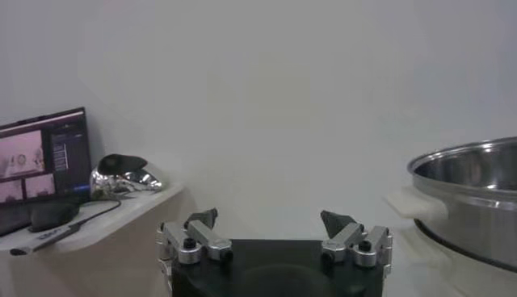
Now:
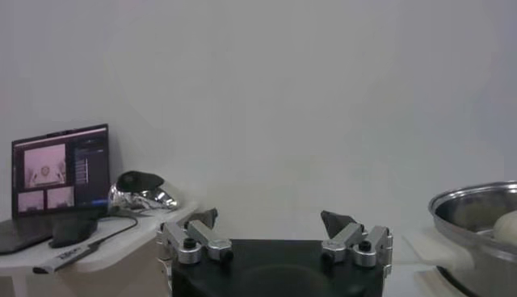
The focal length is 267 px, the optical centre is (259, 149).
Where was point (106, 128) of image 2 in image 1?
[83, 112]
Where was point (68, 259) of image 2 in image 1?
[47, 239]
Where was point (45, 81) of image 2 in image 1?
[13, 64]
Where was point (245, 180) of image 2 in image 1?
[229, 158]
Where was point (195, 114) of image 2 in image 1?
[176, 93]
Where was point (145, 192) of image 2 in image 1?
[128, 174]
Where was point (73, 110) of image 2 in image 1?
[47, 95]
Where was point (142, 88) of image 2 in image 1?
[119, 68]
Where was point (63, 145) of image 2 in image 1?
[38, 132]
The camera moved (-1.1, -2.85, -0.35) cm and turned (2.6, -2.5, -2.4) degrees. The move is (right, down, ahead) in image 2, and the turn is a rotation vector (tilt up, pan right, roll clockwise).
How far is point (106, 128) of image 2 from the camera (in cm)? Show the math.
Match in image 1: (83, 112)
Lens distortion: small
Without the rotation = (83, 112) rotated by (-2.6, 2.5, 2.4) degrees = (102, 118)
Shift in y = 118 - 128 = -10 px
Pixels from centre = 118 - 149 = -31 px
Depth = (focal length * move down - pixels from centre * move ahead) / shift = (267 * (-2.85) - (-31) * (-0.35)) / (-10) = (-760.95 - 10.85) / (-10) = -771.8 / (-10) = 77.2 cm
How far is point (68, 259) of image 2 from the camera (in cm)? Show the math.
Match in image 1: (47, 239)
Lens distortion: small
Without the rotation = (47, 239) rotated by (-2.6, 2.5, 2.4) degrees = (59, 241)
Shift in y = 241 - 259 = -18 px
Pixels from centre = 241 - 149 = 92 px
Depth = (focal length * move down - pixels from centre * move ahead) / shift = (267 * (-2.85) - 92 * (-0.35)) / (-18) = (-760.95 - (-32.2)) / (-18) = -728.75 / (-18) = 40.5 cm
